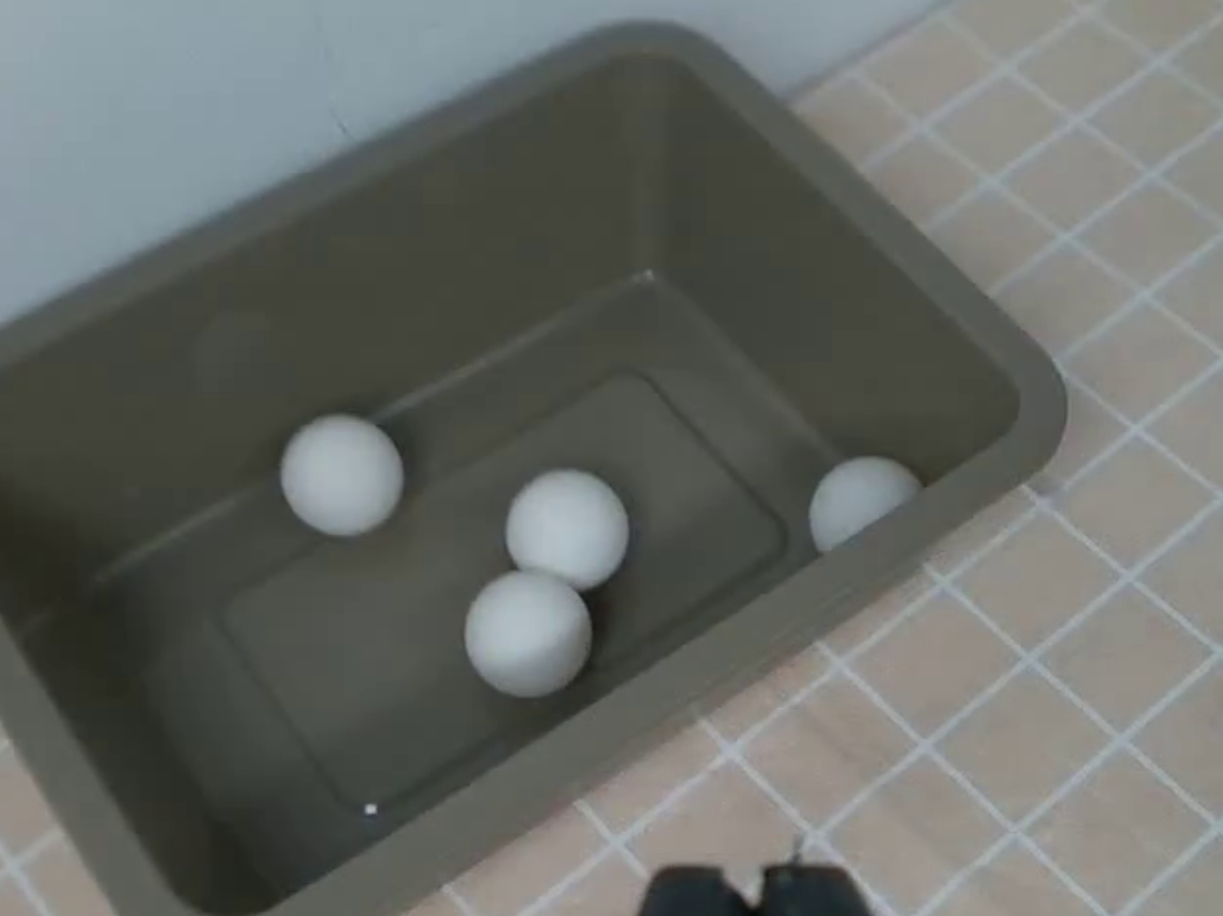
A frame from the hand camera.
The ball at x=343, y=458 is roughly 4.0 cm across.
